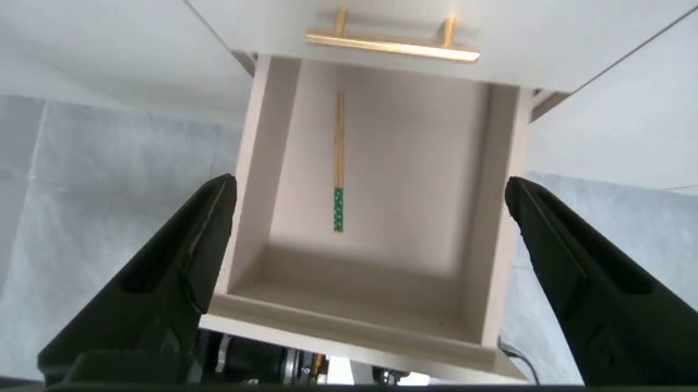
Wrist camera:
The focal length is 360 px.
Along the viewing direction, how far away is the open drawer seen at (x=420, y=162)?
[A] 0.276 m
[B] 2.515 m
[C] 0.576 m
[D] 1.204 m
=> [C] 0.576 m
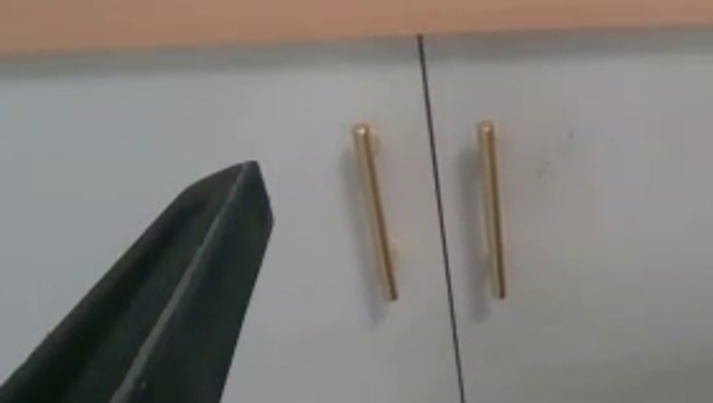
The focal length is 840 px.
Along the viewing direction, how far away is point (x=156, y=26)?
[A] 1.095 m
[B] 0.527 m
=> [B] 0.527 m
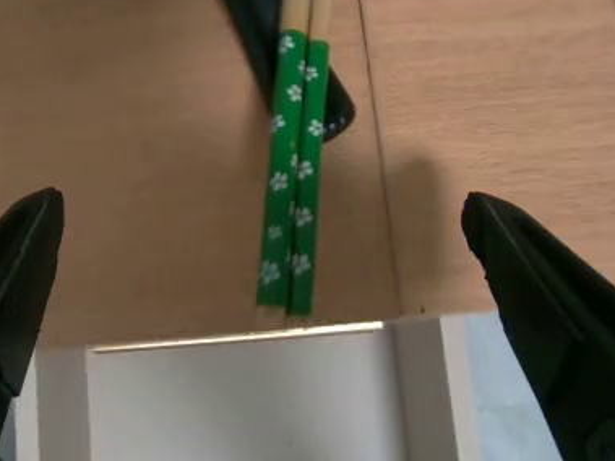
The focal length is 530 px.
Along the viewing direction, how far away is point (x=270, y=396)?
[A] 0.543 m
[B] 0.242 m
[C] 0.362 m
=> [A] 0.543 m
